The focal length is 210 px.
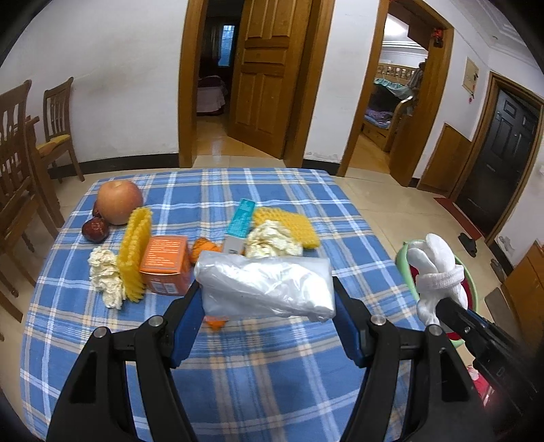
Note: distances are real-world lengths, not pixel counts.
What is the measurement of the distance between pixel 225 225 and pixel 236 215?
84 mm

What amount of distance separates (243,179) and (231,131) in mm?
2024

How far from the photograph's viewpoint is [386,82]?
2867mm

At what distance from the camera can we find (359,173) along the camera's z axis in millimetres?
1954

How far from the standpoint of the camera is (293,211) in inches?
13.38

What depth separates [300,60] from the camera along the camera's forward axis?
1249 mm

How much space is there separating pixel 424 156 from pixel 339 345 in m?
2.40

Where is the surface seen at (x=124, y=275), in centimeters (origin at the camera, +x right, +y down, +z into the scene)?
(-12.7, 4.4, 14.7)

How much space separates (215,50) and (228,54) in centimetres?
30.3

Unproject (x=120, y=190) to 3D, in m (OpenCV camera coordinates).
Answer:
(-0.211, -0.049, 0.240)

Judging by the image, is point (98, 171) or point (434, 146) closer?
point (98, 171)

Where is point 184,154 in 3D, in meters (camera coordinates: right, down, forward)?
(-0.660, -0.550, 1.462)

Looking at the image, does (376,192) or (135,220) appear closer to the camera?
(135,220)

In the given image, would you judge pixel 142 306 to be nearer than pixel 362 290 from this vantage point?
Yes

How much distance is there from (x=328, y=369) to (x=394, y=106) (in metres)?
4.24

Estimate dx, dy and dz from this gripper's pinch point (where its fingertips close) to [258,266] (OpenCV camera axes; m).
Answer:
(-0.005, -0.015, -0.034)

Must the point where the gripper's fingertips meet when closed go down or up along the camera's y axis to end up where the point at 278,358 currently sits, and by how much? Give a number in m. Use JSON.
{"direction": "down", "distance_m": 0.092}

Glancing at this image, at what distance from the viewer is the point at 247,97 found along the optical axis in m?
1.78

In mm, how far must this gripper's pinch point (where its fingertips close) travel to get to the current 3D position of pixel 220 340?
101

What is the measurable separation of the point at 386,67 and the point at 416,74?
1.05 metres

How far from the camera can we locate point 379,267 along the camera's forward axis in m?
0.27

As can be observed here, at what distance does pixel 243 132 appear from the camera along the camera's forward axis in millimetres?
2032

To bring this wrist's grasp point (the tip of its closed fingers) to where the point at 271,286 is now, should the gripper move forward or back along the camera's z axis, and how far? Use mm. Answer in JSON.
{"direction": "back", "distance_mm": 38}

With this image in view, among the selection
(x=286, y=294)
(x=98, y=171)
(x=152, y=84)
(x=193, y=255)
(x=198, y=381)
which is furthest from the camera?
(x=98, y=171)

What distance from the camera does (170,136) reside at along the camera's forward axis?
134.2 centimetres

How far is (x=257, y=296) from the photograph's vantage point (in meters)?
0.09

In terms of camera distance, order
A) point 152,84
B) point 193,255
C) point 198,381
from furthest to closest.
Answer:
point 152,84, point 193,255, point 198,381
